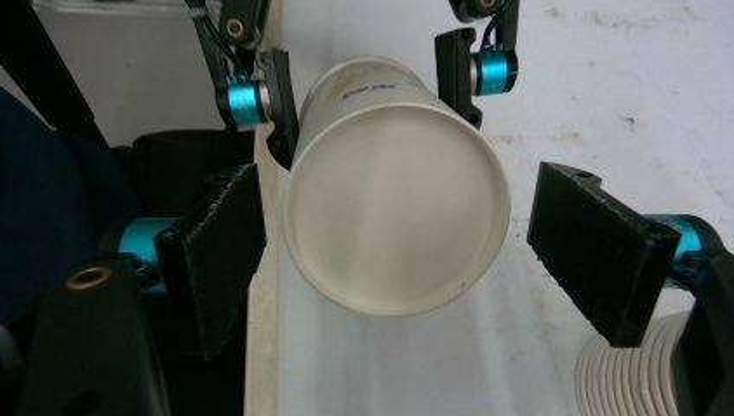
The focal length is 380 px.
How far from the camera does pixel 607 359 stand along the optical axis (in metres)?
0.174

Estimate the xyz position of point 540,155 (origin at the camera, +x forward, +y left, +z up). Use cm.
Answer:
(25.9, -11.9, 3.6)

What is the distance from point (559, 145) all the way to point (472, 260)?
19.9 centimetres

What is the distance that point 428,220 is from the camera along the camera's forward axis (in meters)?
0.103

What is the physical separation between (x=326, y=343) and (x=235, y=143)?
25.3 centimetres

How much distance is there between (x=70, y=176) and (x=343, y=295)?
9.99 inches

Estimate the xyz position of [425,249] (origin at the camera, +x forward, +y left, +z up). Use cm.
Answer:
(10.6, -1.6, -1.2)

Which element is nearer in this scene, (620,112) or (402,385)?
(402,385)

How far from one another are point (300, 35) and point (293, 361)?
243 mm

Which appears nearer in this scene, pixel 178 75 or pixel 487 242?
pixel 487 242

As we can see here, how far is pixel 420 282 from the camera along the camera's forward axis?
0.109 metres

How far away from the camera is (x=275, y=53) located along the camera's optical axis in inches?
4.66

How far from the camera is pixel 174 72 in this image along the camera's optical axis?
1.165 metres

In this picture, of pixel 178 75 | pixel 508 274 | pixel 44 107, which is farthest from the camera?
pixel 178 75

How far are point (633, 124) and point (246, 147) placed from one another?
33.4 centimetres

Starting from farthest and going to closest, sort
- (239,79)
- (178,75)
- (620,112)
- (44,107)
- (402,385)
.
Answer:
(178,75)
(44,107)
(620,112)
(402,385)
(239,79)

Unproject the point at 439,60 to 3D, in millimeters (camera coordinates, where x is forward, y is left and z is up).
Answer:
(135, -26, 53)

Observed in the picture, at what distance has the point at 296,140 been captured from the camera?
0.133 meters

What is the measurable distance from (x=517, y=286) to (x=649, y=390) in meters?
0.078

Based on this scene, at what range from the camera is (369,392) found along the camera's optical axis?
0.603 ft

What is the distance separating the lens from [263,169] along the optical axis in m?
0.240

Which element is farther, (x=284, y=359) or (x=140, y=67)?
(x=140, y=67)

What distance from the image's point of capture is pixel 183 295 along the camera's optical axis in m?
0.069
